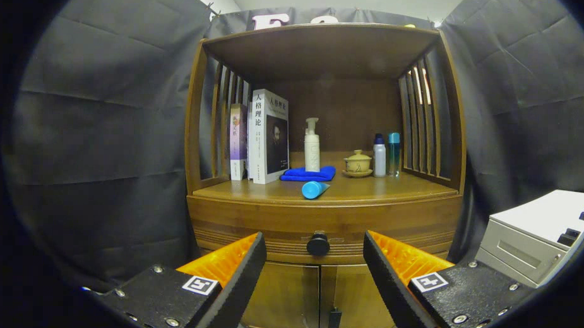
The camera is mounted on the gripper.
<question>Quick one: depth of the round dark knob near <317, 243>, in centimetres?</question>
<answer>29.3</answer>
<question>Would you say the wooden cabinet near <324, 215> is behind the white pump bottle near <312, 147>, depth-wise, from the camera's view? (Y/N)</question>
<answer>N</answer>
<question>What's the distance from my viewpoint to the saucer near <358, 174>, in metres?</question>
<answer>0.538</answer>
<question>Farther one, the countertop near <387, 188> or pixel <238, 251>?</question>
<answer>countertop near <387, 188></answer>
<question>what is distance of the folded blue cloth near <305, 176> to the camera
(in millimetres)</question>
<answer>546</answer>
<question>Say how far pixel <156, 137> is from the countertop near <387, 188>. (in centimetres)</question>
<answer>98.1</answer>
